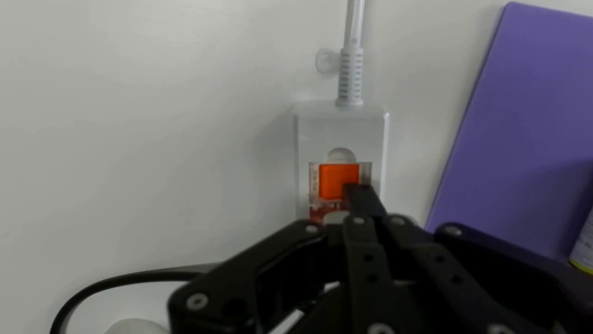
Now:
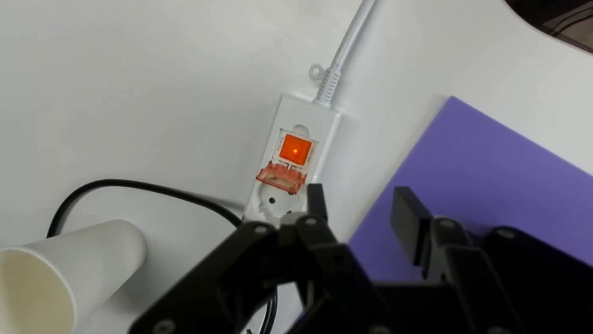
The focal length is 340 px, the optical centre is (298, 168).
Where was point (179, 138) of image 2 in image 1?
[168, 209]
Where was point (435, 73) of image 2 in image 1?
[494, 1]
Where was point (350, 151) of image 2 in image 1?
[401, 149]
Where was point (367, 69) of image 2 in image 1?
[394, 30]
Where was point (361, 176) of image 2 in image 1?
[425, 174]
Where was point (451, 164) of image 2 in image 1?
[543, 119]
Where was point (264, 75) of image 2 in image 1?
[251, 89]
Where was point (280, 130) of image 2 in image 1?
[310, 163]
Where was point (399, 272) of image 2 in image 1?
hidden
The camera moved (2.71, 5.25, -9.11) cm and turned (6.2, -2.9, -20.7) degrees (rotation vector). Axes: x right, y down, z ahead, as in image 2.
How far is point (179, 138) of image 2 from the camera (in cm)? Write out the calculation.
In image 1: (168, 209)
Lens distortion: small
Without the rotation = (168, 209) rotated by (-6.2, 2.9, 20.7) degrees = (173, 199)
Disparity in y = 199 - 138 = 61 px
Pixels from centre = 199 - 168 = 31 px
Depth = (focal length * move down - pixels from centre * move ahead) / disparity = (340 * 5.25 - 31 * (-9.11)) / 61 = (1785 - (-282.41)) / 61 = 2067.41 / 61 = 33.9 cm
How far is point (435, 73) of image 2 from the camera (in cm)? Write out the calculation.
In image 1: (494, 1)
Lens distortion: small
Without the rotation = (494, 1) rotated by (-6.2, 2.9, 20.7) degrees = (550, 120)
Disparity in x = 550 - 435 = 115 px
Pixels from centre = 550 - 298 = 252 px
Depth = (focal length * move right - pixels from centre * move ahead) / disparity = (340 * 2.71 - 252 * (-9.11)) / 115 = (921.4 - (-2295.72)) / 115 = 3217.12 / 115 = 28.0 cm
